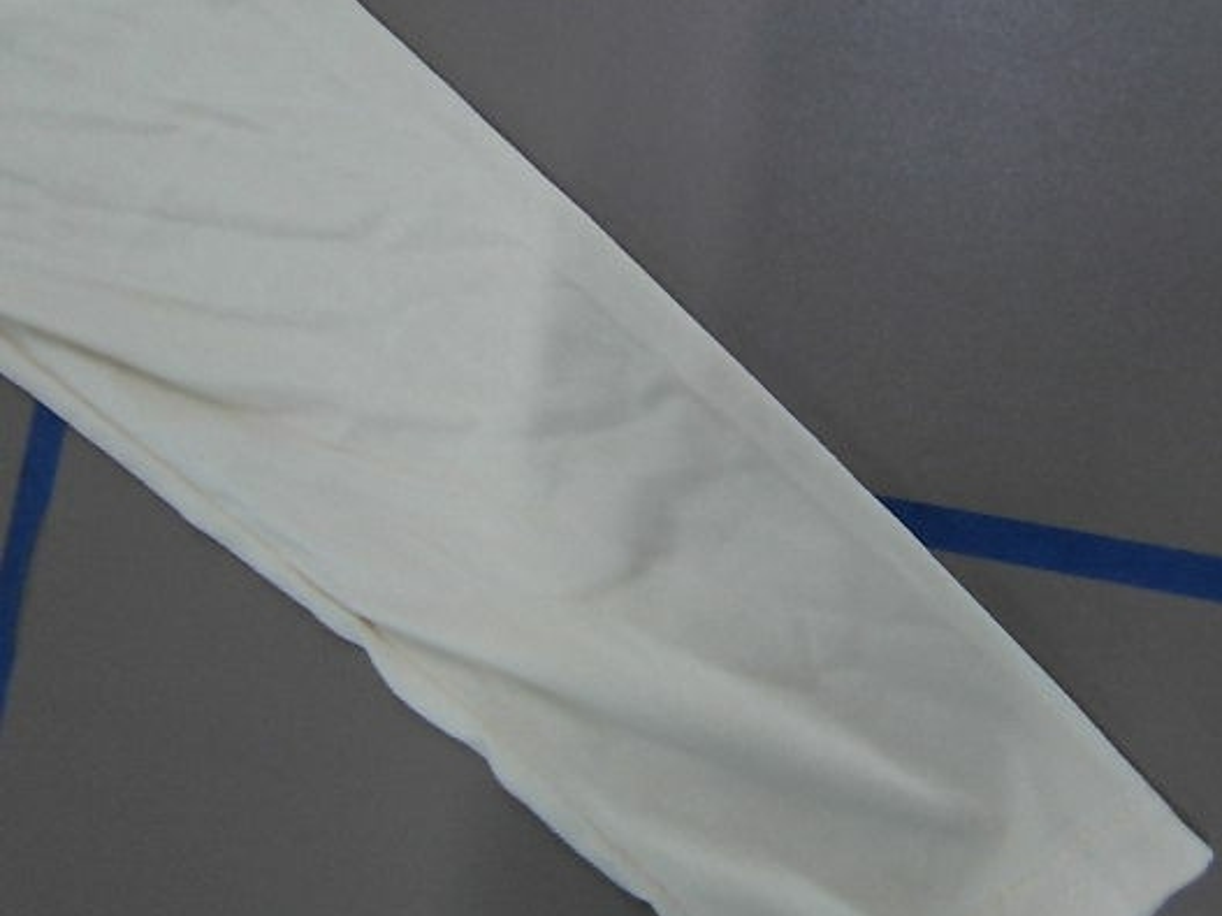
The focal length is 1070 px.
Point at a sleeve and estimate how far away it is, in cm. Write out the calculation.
Position in the image: (291, 281)
Edge pixels: (347, 636), (664, 294)
Size in pixels = √((664 − 347)² + (636 − 294)²) = 466 px
Physical size ≈ 11.2 cm
Depth = focal length × physical size / size in pixels = 1070 × 11.2 / 466 = 25.7 cm
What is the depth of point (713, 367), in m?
0.251
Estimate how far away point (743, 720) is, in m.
0.244
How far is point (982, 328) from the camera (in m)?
0.246
